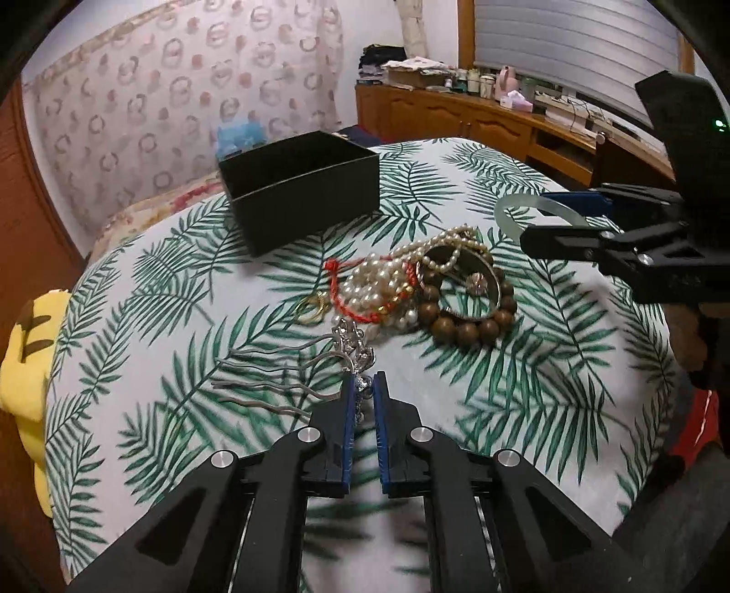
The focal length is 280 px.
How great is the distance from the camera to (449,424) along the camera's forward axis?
0.425 feet

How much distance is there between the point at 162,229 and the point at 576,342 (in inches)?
16.93

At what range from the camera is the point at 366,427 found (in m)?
0.131

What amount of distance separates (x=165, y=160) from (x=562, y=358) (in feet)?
7.267

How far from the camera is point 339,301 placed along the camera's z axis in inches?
6.67

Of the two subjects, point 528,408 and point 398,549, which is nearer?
point 398,549

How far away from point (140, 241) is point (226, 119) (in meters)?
1.870

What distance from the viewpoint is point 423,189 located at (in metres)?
0.280

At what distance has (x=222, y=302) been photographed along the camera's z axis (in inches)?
7.43

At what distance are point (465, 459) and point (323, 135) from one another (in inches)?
12.92

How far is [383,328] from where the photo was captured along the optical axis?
0.169 m

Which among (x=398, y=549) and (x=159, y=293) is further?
(x=159, y=293)

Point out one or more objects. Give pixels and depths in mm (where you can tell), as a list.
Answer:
- metal hair comb (292, 366): 155 mm
- wooden bead bracelet (475, 319)
- open black box (301, 192): 198 mm
- yellow plush toy (28, 356)
- red cord bracelet (365, 310)
- leaf-print cloth (525, 388): 138 mm

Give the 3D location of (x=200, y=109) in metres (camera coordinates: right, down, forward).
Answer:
(-1.118, -1.369, 1.289)

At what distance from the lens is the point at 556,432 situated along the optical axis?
119mm

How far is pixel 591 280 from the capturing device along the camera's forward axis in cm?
19.0

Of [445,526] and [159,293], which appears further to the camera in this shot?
[159,293]

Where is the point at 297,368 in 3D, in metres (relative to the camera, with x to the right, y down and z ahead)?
(-0.038, 0.033, 0.154)
